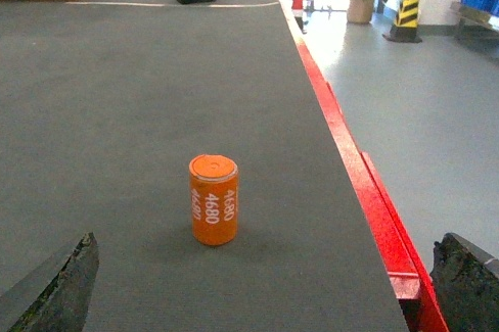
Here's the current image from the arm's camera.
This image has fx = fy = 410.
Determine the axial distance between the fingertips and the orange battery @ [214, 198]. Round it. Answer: Close to 9in.
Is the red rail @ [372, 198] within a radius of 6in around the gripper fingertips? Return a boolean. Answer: false
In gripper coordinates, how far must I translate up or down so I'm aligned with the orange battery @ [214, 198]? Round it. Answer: Shift 6in down.
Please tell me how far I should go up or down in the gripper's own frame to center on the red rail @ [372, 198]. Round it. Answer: It's 8in down.
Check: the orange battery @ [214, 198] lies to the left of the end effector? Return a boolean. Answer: true
